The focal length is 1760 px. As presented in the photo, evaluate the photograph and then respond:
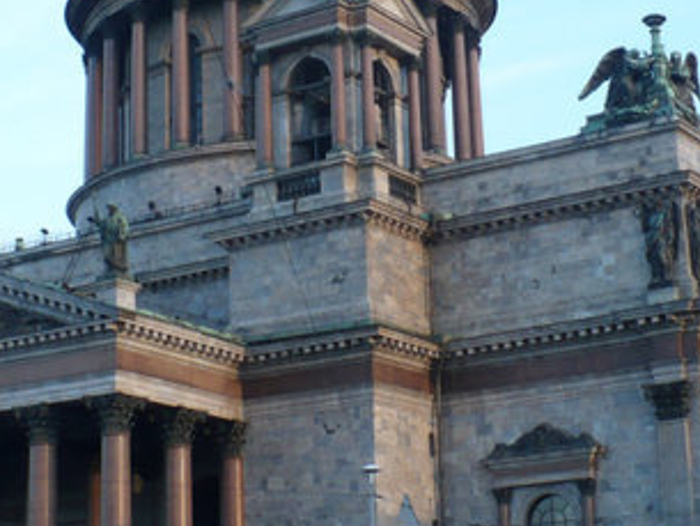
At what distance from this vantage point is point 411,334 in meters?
51.9

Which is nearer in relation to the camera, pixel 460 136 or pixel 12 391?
pixel 12 391

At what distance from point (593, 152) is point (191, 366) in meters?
13.3

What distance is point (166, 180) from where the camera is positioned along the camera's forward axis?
66323 mm

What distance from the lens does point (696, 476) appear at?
47894 millimetres

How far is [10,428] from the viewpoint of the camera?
52166mm

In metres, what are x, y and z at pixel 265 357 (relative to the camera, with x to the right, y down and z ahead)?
(-2.53, 2.80, 52.48)

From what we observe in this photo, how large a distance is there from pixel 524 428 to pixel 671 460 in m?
4.80

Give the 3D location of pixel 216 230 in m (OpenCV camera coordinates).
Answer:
(-4.13, -1.00, 54.41)

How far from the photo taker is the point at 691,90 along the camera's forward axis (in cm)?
5532

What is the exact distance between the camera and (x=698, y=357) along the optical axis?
48643 mm

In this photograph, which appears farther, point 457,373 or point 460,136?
point 460,136

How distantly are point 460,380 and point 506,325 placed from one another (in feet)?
7.02

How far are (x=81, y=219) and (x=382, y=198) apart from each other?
22.7 meters

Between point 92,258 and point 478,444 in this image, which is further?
point 92,258

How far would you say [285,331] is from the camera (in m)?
52.6

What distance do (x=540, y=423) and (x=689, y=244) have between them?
6.58 meters

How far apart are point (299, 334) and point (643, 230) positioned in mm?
10330

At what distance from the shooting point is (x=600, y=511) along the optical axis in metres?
49.2

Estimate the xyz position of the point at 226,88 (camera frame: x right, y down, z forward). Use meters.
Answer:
(-4.77, -6.72, 67.45)

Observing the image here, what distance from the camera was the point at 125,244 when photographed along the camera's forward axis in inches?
1972
